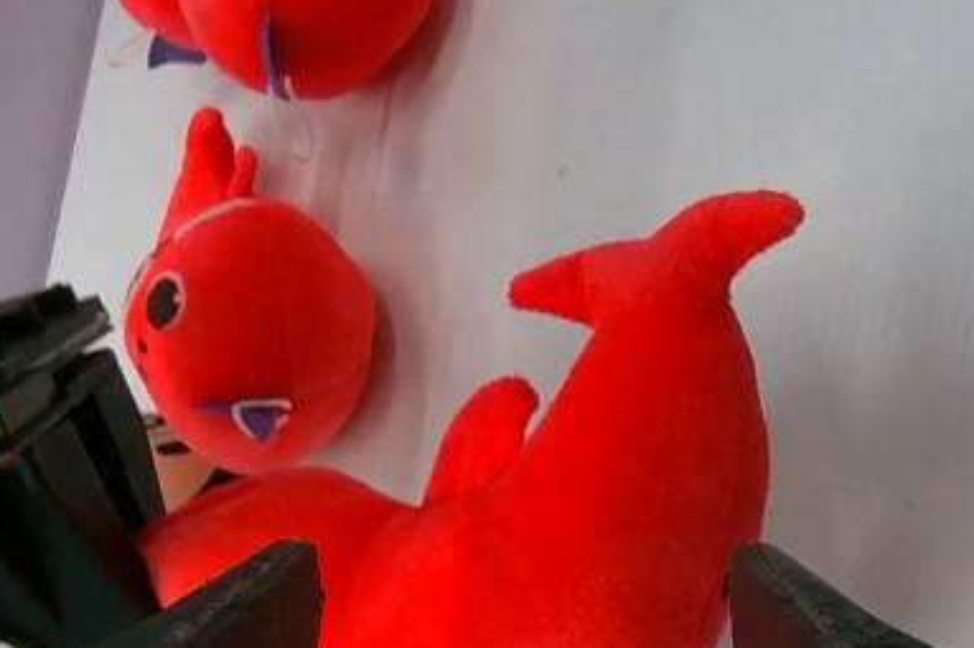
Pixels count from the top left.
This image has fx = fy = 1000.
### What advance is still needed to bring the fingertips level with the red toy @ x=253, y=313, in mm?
203 mm

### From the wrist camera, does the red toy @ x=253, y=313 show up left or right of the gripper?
Left

